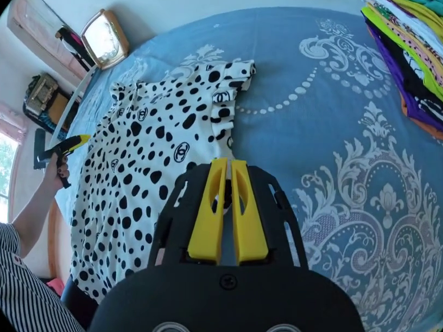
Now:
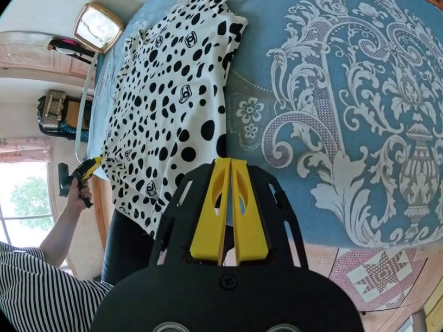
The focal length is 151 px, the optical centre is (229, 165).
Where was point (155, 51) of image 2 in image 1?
[139, 126]
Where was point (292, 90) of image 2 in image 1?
hidden
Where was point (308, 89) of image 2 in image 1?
hidden
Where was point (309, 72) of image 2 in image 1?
hidden
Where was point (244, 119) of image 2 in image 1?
hidden
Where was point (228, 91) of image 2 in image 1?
hidden
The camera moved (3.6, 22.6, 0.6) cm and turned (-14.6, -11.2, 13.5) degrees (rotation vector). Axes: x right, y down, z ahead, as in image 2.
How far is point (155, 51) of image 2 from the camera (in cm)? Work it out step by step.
Match in image 1: (139, 126)
Lens distortion: too large to triangulate
Depth ~ 38.7 cm
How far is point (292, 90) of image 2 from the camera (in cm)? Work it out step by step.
Match in image 1: hidden, so can't triangulate
Depth ~ 19.1 cm
